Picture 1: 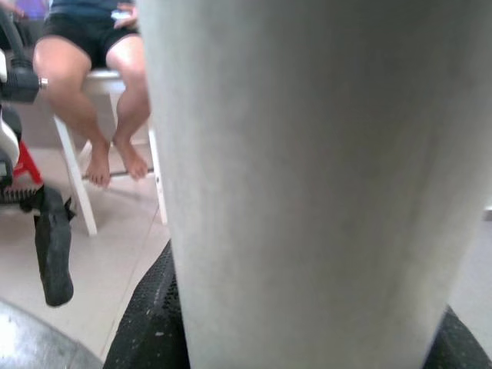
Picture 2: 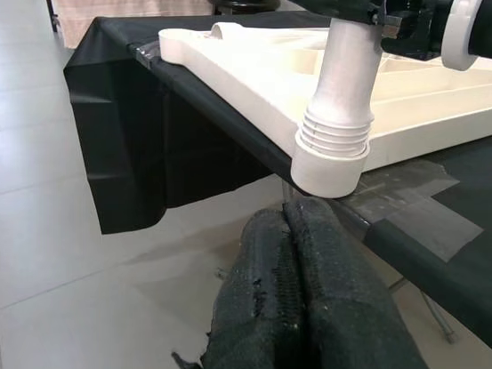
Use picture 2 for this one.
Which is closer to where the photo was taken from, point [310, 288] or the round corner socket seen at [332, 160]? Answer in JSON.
{"result": "point [310, 288]"}
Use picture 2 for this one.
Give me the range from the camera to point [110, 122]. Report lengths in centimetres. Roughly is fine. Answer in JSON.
{"result_cm": 75}
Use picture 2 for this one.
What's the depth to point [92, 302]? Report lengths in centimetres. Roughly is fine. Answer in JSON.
{"result_cm": 89}
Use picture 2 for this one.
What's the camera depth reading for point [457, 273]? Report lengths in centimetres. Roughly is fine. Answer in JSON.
{"result_cm": 22}
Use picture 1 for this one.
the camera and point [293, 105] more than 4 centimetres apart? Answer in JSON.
{"result": true}
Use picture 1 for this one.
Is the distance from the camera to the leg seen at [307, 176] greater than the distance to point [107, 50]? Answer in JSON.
{"result": false}
